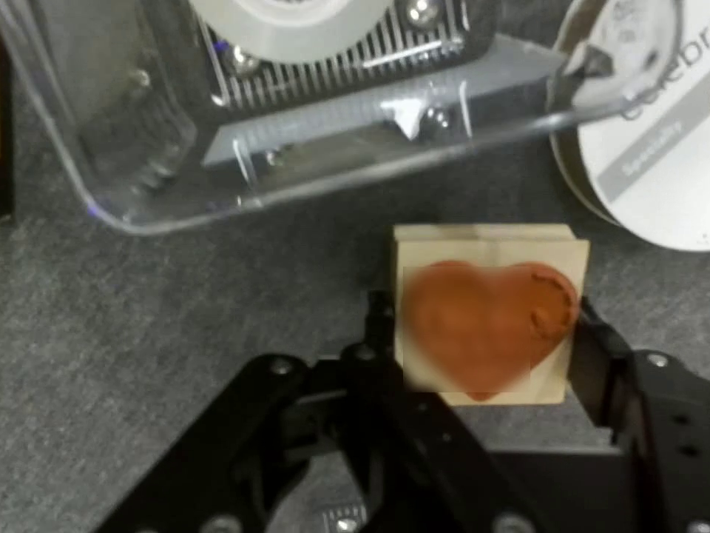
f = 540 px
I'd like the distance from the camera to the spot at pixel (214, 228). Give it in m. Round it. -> Approximately 0.17 m.
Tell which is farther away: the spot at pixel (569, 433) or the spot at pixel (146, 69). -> The spot at pixel (569, 433) is further away.
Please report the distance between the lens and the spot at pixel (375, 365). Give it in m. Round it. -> That's 0.12 m.
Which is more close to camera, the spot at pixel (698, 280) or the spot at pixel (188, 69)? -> It looks like the spot at pixel (188, 69) is nearer.
